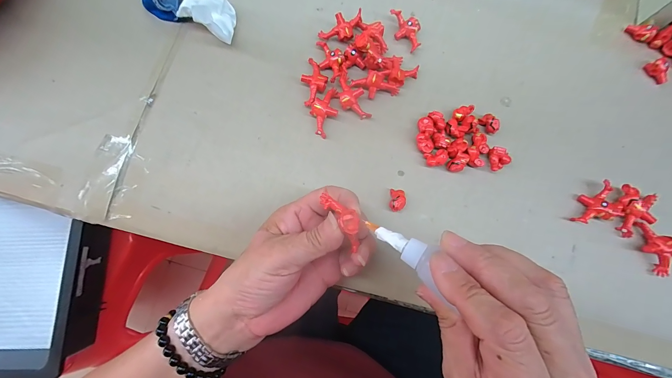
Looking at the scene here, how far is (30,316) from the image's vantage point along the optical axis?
477 mm

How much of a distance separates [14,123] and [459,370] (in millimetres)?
437

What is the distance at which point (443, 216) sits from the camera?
0.27 meters

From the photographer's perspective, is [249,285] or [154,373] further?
[154,373]

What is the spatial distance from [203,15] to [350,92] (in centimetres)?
14.7

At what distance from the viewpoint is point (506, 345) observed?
123mm

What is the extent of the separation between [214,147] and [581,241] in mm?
358

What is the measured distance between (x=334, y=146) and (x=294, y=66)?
3.73 inches

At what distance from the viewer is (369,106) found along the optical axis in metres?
0.29

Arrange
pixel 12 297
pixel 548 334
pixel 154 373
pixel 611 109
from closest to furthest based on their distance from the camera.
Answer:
pixel 548 334
pixel 154 373
pixel 611 109
pixel 12 297

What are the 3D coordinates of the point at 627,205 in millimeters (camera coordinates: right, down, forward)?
(267, 15, 264)

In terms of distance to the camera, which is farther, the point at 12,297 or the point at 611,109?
the point at 12,297

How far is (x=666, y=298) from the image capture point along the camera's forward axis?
0.857ft

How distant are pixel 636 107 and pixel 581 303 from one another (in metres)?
0.21

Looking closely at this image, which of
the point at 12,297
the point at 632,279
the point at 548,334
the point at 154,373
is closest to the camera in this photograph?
the point at 548,334

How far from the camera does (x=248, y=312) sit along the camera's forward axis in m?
0.20

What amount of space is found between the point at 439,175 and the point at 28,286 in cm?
66.8

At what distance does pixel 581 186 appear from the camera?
0.28 meters

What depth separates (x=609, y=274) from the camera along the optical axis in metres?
0.26

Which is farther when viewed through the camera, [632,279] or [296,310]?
[632,279]

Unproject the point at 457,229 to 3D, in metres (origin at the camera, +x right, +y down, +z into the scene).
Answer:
(0.114, 0.038, 0.270)

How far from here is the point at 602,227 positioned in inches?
10.66

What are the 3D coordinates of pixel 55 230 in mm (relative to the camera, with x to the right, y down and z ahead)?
(-494, 73, 508)
